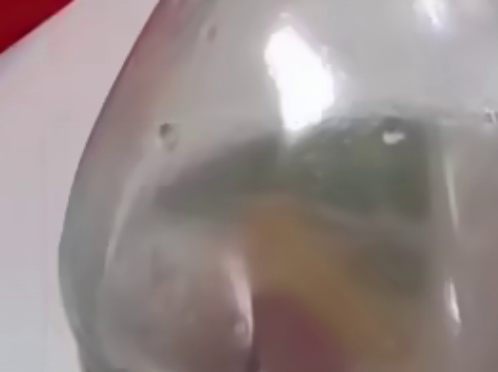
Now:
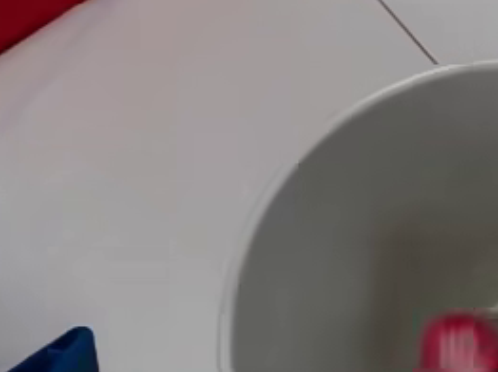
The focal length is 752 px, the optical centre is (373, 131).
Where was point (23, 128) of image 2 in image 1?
out of view
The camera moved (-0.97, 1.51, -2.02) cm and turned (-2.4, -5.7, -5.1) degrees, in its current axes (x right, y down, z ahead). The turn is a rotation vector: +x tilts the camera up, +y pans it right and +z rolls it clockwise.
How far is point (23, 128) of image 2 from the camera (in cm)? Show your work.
In image 1: out of view, so can't triangulate
Estimated depth: about 73.0 cm
